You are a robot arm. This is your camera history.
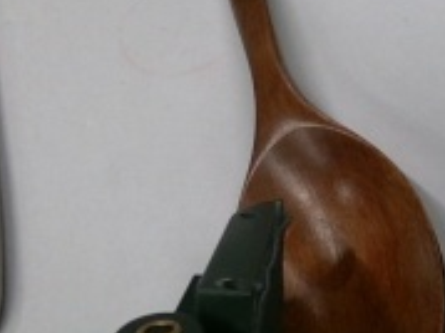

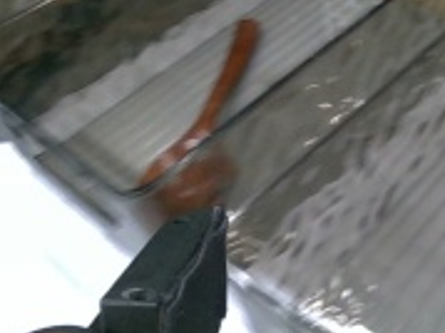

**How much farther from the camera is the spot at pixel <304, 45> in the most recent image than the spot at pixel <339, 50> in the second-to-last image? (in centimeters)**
20.8 cm.

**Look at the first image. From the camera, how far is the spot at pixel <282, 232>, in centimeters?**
8.2 cm.

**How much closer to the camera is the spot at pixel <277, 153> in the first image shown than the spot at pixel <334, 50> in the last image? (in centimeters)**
11.8 cm.

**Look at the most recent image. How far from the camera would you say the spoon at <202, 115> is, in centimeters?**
30.4 cm.

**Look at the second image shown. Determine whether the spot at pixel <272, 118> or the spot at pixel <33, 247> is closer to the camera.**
The spot at pixel <272, 118>.

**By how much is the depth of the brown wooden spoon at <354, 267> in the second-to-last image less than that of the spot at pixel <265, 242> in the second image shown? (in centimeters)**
10.4 cm.

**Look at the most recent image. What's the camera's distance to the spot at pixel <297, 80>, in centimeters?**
21.2 cm.

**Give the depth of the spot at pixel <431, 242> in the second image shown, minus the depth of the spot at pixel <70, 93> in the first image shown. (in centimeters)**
6.7 cm.

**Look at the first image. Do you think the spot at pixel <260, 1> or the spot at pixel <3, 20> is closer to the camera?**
The spot at pixel <260, 1>.

